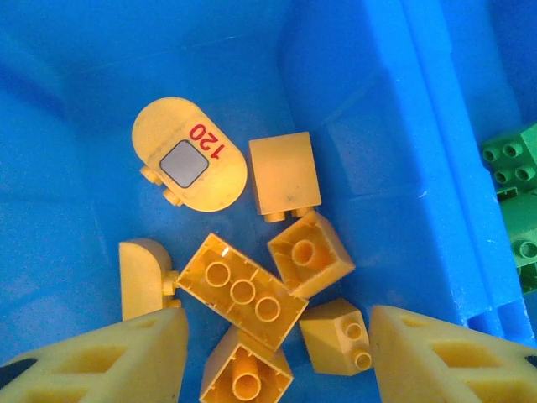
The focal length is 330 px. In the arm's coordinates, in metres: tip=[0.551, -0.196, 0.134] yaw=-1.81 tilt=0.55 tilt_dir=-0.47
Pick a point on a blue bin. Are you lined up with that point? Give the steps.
Blue bin: at (396, 84)
Spot straight below the gripper: (258, 284)
Offset right in the image ≈ 0.035 m
Offset up in the image ≈ 0.069 m
Image right, in the arm's axes = (cos(yaw), sin(yaw)) = (cos(-1.81), sin(-1.81)) = (-0.237, -0.972)
Image up, in the arm's axes = (-sin(yaw), cos(yaw)) = (0.972, -0.237)
Move = offset right × image right + offset up × image up = 0.035 × (-0.237, -0.972) + 0.069 × (0.972, -0.237) = (0.059, -0.050) m
Target = tip + move = (0.551, -0.196) + (0.059, -0.050) = (0.610, -0.246) m
Distance to move = √(0.059² + (-0.050)²) = 0.077 m
Lined up (within 0.02 m)? 0.077 ≥ 0.02, so no
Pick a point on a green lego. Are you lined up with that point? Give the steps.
Green lego: at (509, 154)
Spot straight below the gripper: (258, 284)
Offset right in the image ≈ 0.153 m
Offset up in the image ≈ 0.071 m
Image right, in the arm's axes = (cos(yaw), sin(yaw)) = (cos(-1.81), sin(-1.81)) = (-0.237, -0.972)
Image up, in the arm's axes = (-sin(yaw), cos(yaw)) = (0.972, -0.237)
Move = offset right × image right + offset up × image up = 0.153 × (-0.237, -0.972) + 0.071 × (0.972, -0.237) = (0.033, -0.166) m
Target = tip + move = (0.551, -0.196) + (0.033, -0.166) = (0.584, -0.362) m
Distance to move = √(0.033² + (-0.166)²) = 0.169 m
Lined up (within 0.02 m)? 0.169 ≥ 0.02, so no
